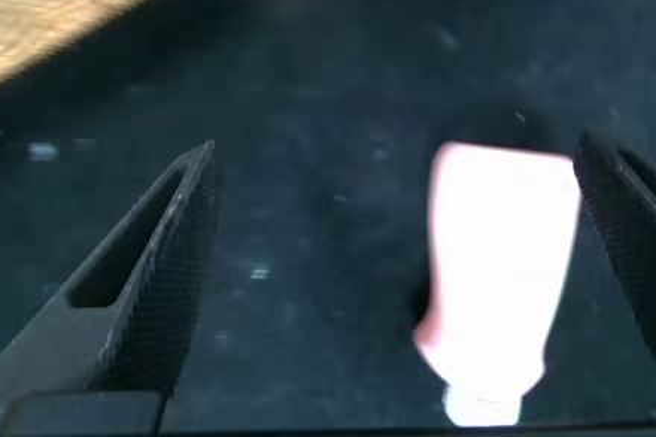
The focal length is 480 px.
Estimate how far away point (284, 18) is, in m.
0.178
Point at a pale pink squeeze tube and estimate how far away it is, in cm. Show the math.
Location: (504, 191)
Edge pixels: (430, 281), (559, 294)
Size in pixels = sqrt((559 - 430)^2 + (294 - 281)^2) = 130 px
Physical size: about 4.7 cm
Depth = focal length * physical size / size in pixels = 480 * 4.7 / 130 = 17.4 cm
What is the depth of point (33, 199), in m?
0.172
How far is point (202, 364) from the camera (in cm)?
18.4
